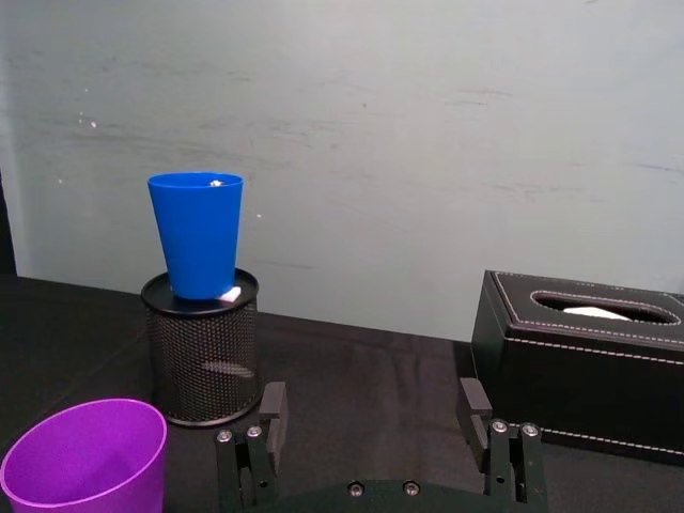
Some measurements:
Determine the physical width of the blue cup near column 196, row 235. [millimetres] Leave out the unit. 52
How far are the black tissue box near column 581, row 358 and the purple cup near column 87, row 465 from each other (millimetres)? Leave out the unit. 310
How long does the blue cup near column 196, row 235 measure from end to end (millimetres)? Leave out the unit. 95
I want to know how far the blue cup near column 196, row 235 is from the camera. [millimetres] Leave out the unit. 272
